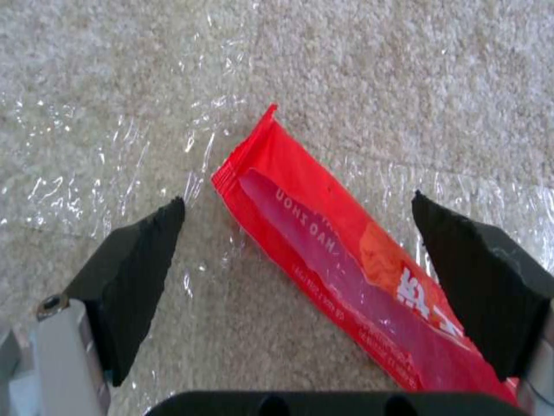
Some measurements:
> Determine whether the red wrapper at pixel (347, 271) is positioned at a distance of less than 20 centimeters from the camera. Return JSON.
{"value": true}
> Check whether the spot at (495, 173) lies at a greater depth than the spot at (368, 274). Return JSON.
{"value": true}
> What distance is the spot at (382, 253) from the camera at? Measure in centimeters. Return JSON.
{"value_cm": 10.7}
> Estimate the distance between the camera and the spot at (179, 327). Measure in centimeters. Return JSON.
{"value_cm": 11.6}
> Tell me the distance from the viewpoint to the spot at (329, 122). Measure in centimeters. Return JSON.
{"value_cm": 13.9}
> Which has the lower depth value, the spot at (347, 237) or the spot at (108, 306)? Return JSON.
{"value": "spot at (108, 306)"}
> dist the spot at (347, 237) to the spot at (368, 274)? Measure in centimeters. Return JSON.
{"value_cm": 1.3}
